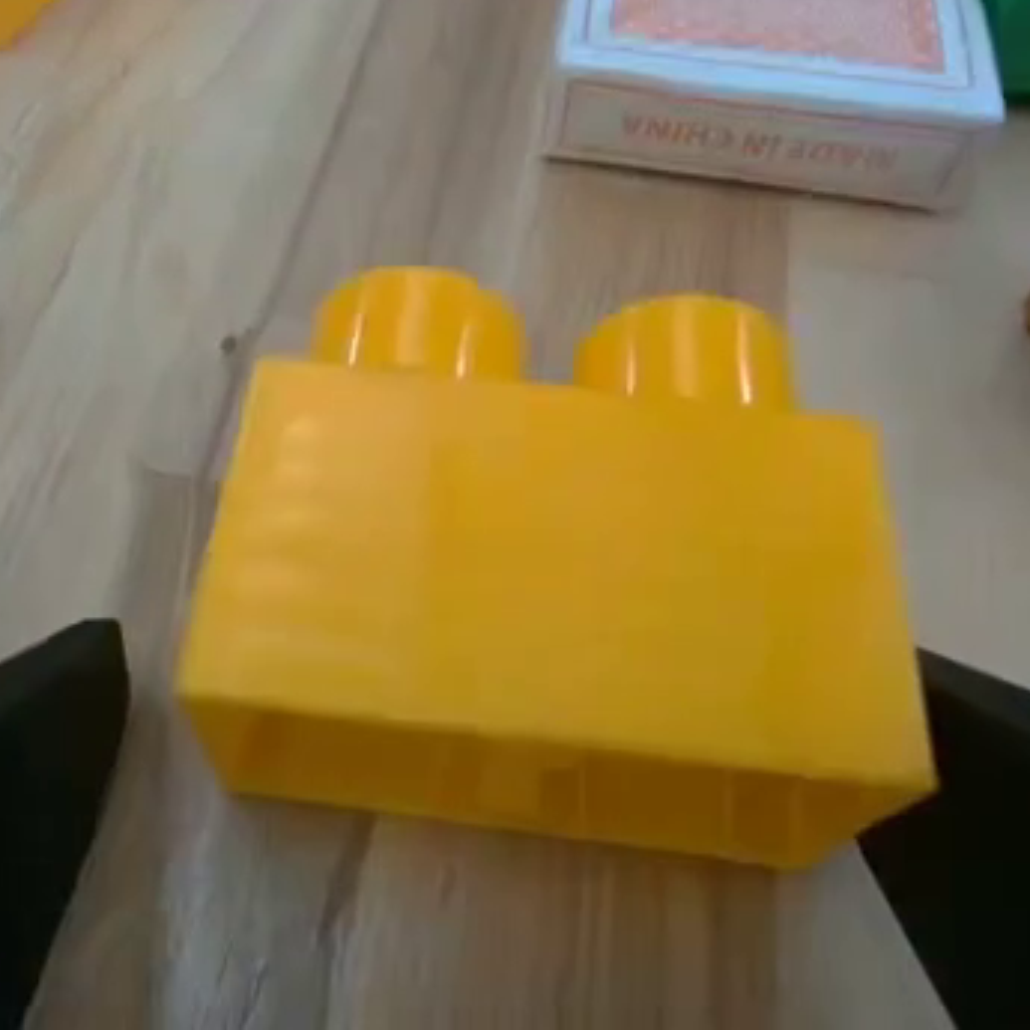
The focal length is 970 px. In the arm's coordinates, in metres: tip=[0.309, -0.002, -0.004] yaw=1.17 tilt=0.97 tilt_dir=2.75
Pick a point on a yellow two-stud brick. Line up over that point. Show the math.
Yellow two-stud brick: pixel (562, 601)
Where the gripper would land: (477, 670)
Offset right in the image ≈ 0.006 m
Offset up in the image ≈ -0.006 m (measured parallel to the ground, though from here the point appears above the landing spot)
Image right, in the arm's axes = (cos(yaw), sin(yaw)) = (cos(1.17), sin(1.17)) = (0.390, 0.921)
Image up, in the arm's axes = (-sin(yaw), cos(yaw)) = (-0.921, 0.390)
Move = offset right * image right + offset up * image up = 0.006 * (0.390, 0.921) + (-0.006) * (-0.921, 0.390) = (0.008, 0.003) m
Goal = tip + move = (0.309, -0.002) + (0.008, 0.003) = (0.317, 0.001) m
Distance to move = sqrt(0.008^2 + 0.003^2) = 0.009 m
Lined up before the move (within 0.02 m)? 0.009 < 0.02, so yes
